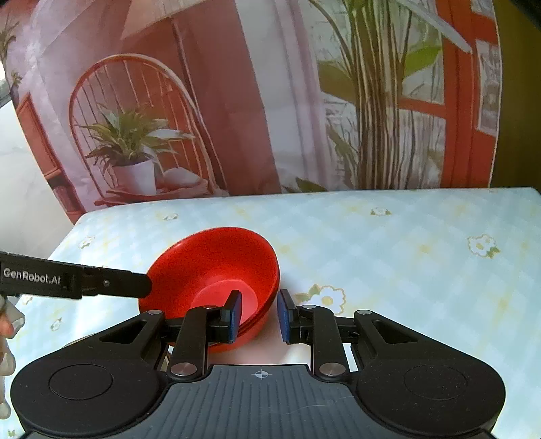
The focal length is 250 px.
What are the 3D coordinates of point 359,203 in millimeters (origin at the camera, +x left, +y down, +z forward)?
(-134, -45, 324)

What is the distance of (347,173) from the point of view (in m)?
0.404

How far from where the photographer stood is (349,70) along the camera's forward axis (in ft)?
0.938

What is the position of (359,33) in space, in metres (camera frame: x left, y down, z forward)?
(-0.132, -0.274, 0.239)

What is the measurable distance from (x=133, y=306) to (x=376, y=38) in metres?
0.465

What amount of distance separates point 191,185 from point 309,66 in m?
0.340

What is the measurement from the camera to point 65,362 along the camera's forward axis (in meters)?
0.046

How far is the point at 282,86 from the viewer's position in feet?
1.099

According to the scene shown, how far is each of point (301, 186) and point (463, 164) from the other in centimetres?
29.9

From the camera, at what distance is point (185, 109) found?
1.305 feet

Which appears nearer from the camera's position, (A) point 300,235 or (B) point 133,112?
(A) point 300,235

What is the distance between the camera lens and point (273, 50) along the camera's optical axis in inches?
11.61

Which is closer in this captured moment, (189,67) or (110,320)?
(110,320)

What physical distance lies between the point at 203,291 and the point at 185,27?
0.394 meters

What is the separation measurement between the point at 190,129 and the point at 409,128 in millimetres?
374

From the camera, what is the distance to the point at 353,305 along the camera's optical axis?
210mm

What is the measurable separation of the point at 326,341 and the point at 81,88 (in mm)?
655

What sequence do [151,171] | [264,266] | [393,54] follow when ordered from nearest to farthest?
1. [264,266]
2. [393,54]
3. [151,171]

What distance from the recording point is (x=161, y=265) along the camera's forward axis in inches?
7.66

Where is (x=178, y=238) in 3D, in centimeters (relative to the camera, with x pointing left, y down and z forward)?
(11.8, 0.4, 34.8)

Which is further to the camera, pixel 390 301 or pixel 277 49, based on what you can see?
pixel 277 49

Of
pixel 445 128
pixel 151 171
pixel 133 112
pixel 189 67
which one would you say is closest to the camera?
pixel 445 128

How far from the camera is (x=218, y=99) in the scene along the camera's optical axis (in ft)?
1.228
